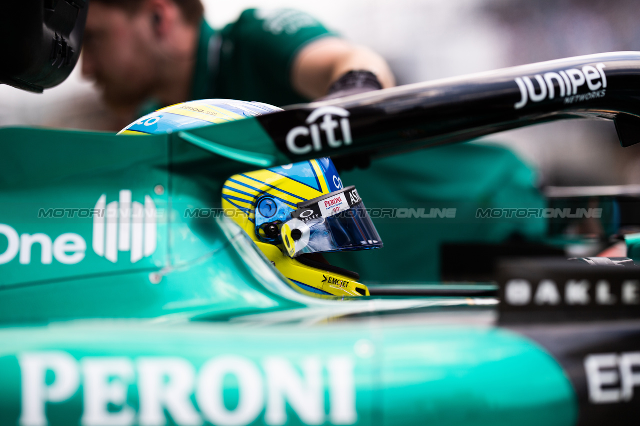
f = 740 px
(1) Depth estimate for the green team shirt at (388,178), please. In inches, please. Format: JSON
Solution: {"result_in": 60.7}
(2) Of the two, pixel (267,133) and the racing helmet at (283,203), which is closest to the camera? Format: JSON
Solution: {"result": "pixel (267,133)"}
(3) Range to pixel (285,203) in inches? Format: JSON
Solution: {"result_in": 32.5}
